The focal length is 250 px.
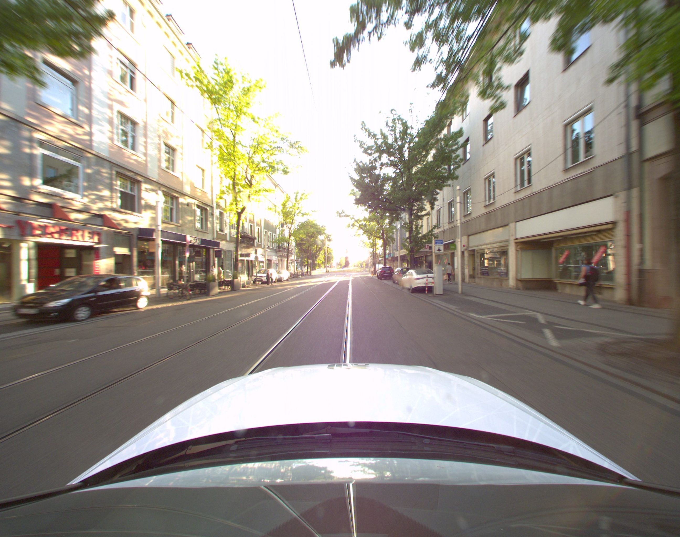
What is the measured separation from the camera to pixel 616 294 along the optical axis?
888 cm

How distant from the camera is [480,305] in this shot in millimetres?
10146

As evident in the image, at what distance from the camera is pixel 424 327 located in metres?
6.52

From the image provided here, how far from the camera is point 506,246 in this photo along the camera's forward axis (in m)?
15.3

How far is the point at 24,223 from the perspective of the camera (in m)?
10.7

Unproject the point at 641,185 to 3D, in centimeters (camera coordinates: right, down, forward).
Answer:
(940, -256, 805)

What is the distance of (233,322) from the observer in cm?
747

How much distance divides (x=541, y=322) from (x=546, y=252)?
9956 mm

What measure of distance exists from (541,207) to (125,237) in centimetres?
2383

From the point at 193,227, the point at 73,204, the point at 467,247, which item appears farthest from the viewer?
the point at 193,227

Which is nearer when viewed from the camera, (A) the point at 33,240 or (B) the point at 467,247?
(A) the point at 33,240

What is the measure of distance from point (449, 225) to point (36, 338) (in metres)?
25.3

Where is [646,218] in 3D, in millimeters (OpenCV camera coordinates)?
(9470, -1490, 7985)

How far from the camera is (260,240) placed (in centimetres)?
3882

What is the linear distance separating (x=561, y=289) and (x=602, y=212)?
423 cm

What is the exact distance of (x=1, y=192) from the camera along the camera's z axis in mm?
10006

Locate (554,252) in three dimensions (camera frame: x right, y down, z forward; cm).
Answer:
(1143, -75, 1386)

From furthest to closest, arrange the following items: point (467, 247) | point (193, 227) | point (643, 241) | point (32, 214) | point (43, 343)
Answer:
1. point (193, 227)
2. point (467, 247)
3. point (32, 214)
4. point (643, 241)
5. point (43, 343)

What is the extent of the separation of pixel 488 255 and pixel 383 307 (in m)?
13.0

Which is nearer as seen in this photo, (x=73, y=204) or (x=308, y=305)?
(x=308, y=305)

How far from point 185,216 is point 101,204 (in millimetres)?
7274

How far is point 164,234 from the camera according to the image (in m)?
17.4
